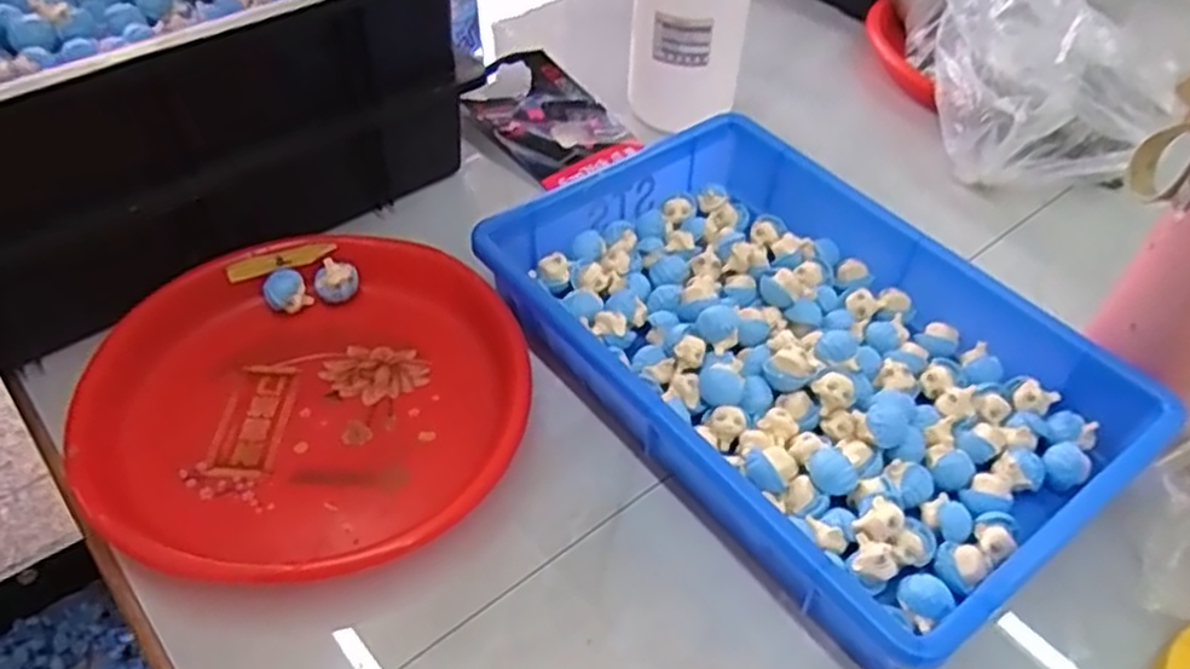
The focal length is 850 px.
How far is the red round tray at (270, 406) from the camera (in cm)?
50.8
